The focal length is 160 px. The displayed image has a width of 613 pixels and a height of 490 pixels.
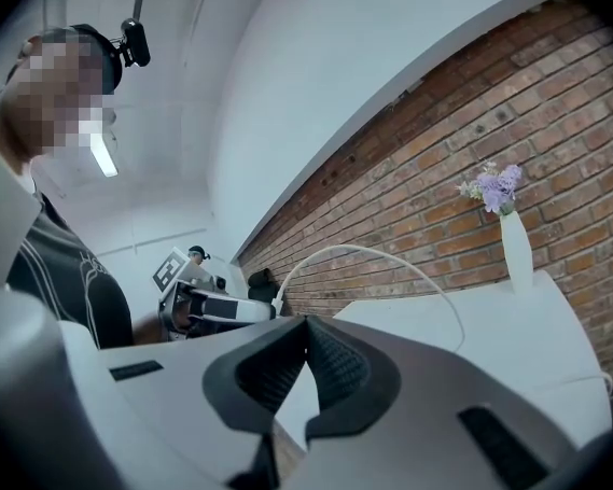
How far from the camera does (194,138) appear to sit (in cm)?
178.1

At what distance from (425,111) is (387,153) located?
20.2 cm

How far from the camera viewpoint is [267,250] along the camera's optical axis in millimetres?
1579

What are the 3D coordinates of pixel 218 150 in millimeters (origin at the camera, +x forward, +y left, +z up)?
(1751, 1139, 1212)

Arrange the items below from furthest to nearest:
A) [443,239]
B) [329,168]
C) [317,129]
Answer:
[329,168] → [317,129] → [443,239]

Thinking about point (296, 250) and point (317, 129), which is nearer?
point (317, 129)

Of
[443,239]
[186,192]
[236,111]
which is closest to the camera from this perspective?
[443,239]

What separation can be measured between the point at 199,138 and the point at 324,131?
7.628 feet

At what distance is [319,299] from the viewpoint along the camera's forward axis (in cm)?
109.9

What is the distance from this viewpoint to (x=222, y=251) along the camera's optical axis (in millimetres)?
2632

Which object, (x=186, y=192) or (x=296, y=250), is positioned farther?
(x=186, y=192)

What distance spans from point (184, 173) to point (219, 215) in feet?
3.670

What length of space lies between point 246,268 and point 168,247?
1378 millimetres

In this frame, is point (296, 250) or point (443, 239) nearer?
point (443, 239)

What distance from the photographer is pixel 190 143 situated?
183.0 cm

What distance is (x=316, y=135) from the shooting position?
579 mm

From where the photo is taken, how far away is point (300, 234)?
3.554 feet

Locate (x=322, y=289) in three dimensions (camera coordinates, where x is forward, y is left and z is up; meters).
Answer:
(1.044, -0.105, -0.289)

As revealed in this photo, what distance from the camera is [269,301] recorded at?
1463 millimetres

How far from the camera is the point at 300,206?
1006mm

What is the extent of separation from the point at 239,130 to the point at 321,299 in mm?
1490

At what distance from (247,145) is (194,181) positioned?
2.371 metres

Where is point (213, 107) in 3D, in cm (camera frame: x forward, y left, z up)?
(146.6, 115.1, 169.7)
